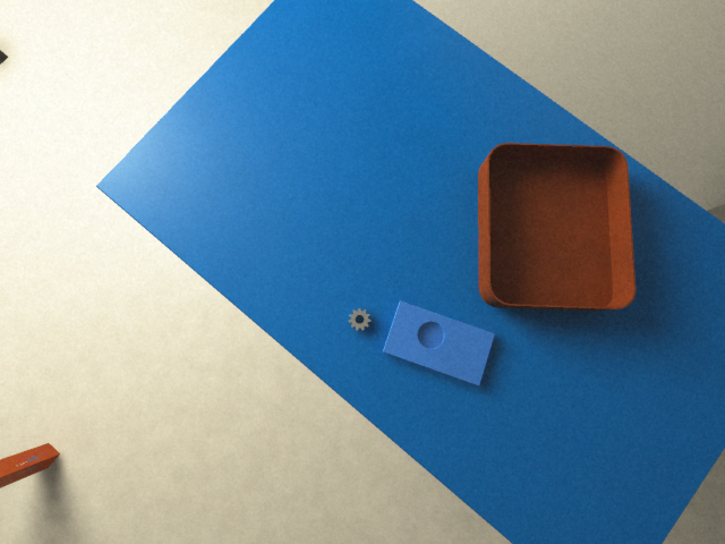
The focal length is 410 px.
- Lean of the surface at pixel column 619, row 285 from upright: 0 deg
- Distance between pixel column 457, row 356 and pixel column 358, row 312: 14 cm
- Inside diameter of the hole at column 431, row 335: 4 cm
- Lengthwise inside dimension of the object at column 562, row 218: 21 cm
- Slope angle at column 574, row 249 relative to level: 0 deg
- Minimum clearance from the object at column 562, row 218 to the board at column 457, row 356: 3 cm
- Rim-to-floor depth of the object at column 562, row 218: 4 cm
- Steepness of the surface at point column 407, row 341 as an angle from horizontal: 0 deg
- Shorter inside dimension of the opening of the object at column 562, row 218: 18 cm
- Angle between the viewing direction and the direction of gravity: 9 deg
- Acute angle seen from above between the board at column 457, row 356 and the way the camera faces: 70 deg
